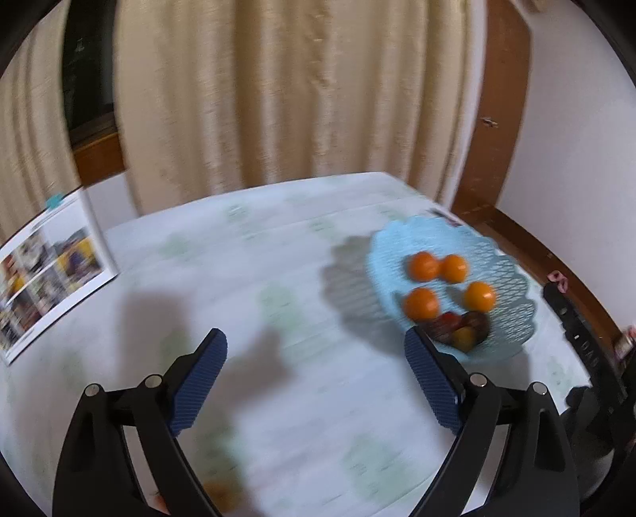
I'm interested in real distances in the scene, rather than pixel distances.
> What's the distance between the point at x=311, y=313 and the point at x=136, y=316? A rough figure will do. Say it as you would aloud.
twenty-one centimetres
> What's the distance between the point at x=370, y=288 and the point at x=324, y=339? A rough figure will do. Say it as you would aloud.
nine centimetres
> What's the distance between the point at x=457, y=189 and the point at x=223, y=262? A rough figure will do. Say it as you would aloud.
one hundred fifty-five centimetres
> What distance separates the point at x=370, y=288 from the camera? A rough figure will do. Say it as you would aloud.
twenty-eight centimetres
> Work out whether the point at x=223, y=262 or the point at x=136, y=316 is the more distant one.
the point at x=223, y=262
